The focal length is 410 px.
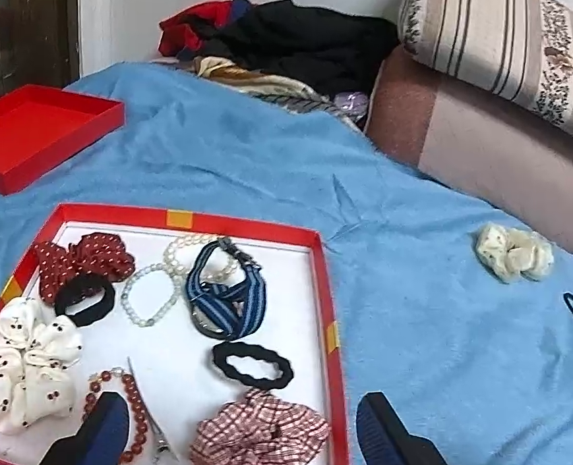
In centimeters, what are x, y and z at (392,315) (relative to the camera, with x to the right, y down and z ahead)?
(10.0, 7.5, 36.8)

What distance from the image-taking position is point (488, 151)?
2.032 ft

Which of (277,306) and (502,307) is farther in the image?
(502,307)

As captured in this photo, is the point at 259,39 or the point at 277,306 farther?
the point at 259,39

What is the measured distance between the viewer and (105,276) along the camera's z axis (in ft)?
0.998

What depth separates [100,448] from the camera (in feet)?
0.257

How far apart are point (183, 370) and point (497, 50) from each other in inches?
24.54

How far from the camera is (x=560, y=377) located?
345mm

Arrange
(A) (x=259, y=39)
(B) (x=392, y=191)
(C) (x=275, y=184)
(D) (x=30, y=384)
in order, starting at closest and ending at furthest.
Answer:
(D) (x=30, y=384)
(C) (x=275, y=184)
(B) (x=392, y=191)
(A) (x=259, y=39)

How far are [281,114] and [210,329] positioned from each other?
427 millimetres

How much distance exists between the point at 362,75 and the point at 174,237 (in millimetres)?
529

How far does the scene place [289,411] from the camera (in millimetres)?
236

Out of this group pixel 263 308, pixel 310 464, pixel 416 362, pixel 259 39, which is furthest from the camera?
pixel 259 39

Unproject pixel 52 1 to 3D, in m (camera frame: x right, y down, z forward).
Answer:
(-0.597, -0.659, 0.833)

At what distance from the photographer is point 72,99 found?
0.569m

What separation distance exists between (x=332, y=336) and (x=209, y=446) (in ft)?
0.448

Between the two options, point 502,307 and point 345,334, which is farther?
point 502,307

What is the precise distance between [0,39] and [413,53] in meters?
0.920

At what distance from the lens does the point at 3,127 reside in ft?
1.694

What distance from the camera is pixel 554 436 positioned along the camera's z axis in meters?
0.287

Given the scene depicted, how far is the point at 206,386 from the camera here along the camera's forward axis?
0.864 feet

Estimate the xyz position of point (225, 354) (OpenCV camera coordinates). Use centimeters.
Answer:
(-4.3, 8.7, 28.0)

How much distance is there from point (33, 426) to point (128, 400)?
6.9cm
